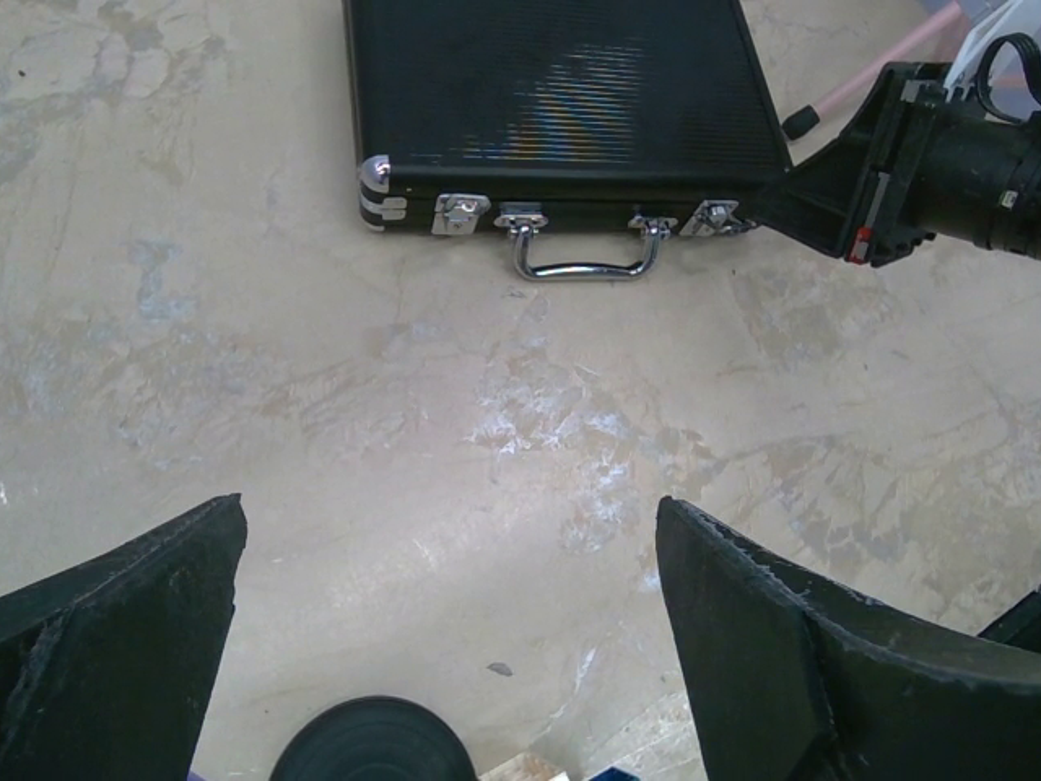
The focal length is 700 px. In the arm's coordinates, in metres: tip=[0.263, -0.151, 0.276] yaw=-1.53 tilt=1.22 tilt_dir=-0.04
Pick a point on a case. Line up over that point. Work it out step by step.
Case: at (560, 114)
Spot straight below the gripper: (373, 610)
Offset right in the image ≈ 0.098 m
Offset up in the image ≈ 0.301 m
Image right, in the arm's axes = (cos(yaw), sin(yaw)) = (cos(-1.53), sin(-1.53)) = (0.041, -0.999)
Image up, in the arm's axes = (-sin(yaw), cos(yaw)) = (0.999, 0.041)
Move = offset right × image right + offset up × image up = 0.098 × (0.041, -0.999) + 0.301 × (0.999, 0.041) = (0.305, -0.086) m
New position = tip + move = (0.263, -0.151) + (0.305, -0.086) = (0.568, -0.237) m
Length of the move = √(0.305² + (-0.086)²) = 0.317 m
Lined up before moving (within 0.02 m)? 0.317 ≥ 0.02, so no
